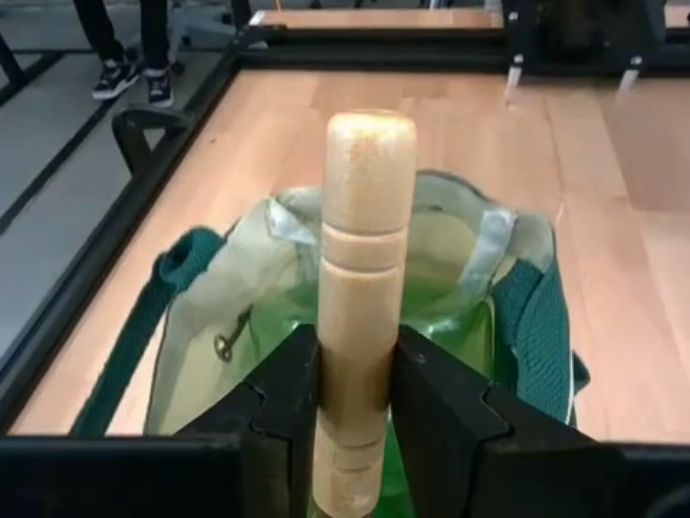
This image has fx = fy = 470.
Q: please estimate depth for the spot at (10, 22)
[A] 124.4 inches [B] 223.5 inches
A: [A] 124.4 inches
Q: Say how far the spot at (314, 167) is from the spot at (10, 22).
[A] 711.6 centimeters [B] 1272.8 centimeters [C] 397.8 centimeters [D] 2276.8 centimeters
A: [C] 397.8 centimeters
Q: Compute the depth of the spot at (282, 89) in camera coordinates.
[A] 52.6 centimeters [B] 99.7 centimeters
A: [A] 52.6 centimeters
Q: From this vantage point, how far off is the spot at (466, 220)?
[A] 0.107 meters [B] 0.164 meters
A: [B] 0.164 meters
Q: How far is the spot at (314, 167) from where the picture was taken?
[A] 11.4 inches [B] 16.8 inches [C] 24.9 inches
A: [B] 16.8 inches
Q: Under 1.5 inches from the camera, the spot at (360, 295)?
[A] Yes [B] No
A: [B] No
